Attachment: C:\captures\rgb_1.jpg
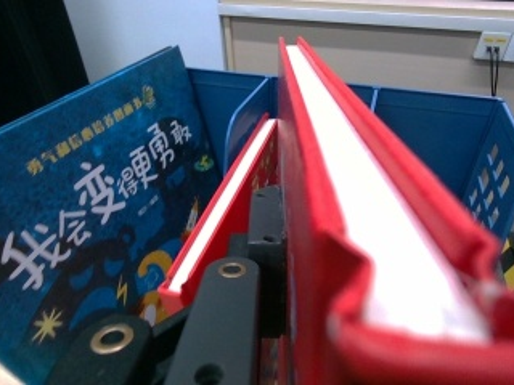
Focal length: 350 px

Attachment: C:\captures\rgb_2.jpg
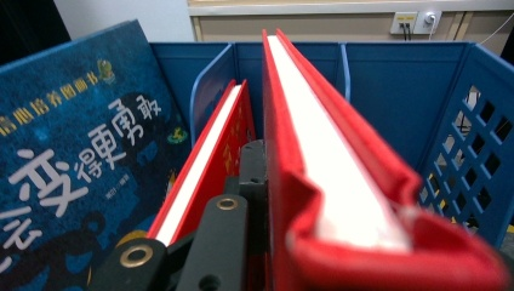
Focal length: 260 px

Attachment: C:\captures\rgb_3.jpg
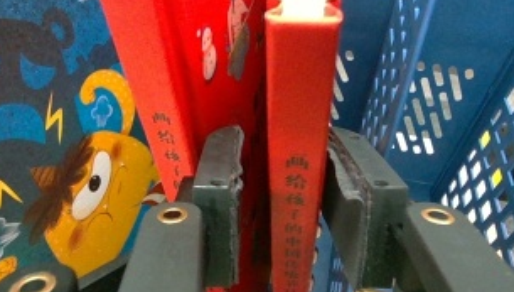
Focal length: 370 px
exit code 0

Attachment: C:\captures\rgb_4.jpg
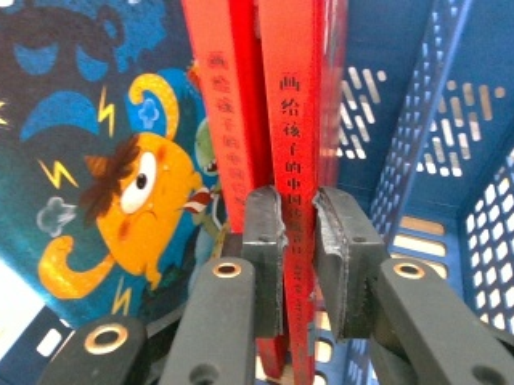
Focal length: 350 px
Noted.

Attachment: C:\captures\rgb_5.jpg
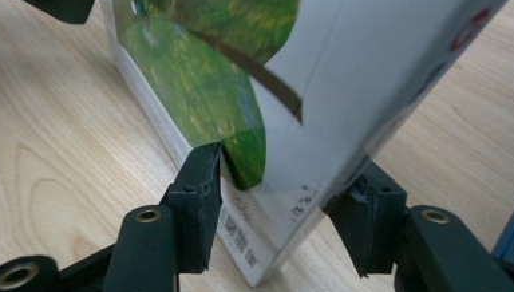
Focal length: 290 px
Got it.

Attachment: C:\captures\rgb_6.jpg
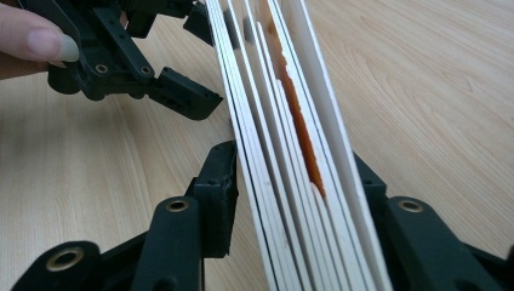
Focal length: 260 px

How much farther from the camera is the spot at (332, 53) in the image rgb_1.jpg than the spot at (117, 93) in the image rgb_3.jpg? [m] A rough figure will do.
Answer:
1.1 m
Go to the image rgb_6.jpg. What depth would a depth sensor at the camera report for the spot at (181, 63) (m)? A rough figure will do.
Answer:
0.3 m
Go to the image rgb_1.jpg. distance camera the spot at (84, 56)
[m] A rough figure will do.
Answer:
1.7 m
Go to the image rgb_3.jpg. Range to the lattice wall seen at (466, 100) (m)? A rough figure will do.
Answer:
0.3 m
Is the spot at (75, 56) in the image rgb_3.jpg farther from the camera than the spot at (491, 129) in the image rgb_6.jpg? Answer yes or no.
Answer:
no
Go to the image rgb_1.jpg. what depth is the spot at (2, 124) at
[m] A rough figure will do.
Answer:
1.6 m
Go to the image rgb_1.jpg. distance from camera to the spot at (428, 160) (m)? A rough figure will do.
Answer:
0.3 m
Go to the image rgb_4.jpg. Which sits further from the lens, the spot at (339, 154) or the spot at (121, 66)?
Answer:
the spot at (339, 154)
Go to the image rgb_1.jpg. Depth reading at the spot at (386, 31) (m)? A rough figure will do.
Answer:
1.2 m
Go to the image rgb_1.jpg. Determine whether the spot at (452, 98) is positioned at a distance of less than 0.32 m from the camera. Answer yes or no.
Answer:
yes
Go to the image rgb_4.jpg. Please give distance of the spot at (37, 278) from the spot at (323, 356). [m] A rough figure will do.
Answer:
0.2 m
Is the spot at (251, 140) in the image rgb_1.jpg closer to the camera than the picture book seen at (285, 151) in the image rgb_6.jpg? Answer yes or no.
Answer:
no
